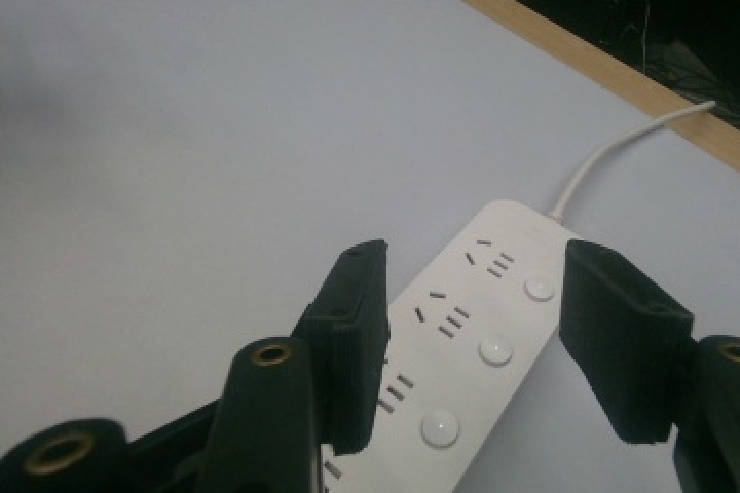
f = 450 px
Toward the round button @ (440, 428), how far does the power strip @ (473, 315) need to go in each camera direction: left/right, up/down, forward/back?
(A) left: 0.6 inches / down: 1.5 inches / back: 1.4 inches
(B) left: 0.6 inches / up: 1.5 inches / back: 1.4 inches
A
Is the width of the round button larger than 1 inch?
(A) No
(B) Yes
A
